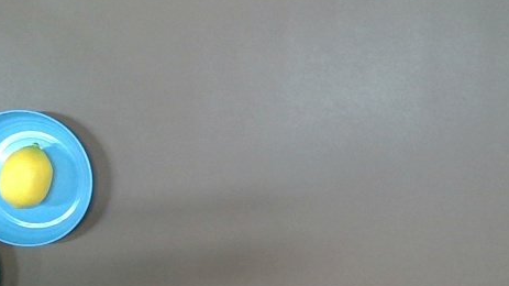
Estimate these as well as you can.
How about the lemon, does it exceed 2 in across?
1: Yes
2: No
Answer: 1
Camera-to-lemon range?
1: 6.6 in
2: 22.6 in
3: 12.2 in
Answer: 2
